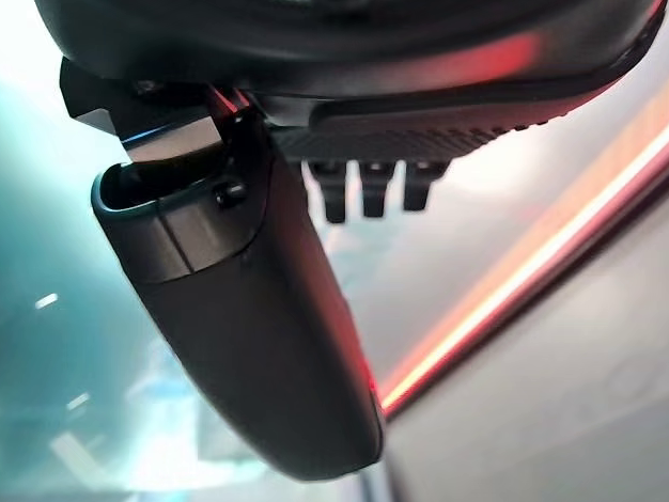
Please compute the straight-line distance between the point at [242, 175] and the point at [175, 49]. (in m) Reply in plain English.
Straight-line distance, the point at [242, 175] to the point at [175, 49]: 0.019 m.

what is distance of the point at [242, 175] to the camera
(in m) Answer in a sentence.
The point at [242, 175] appears at a camera distance of 0.055 m.

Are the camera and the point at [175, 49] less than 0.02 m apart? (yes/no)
no

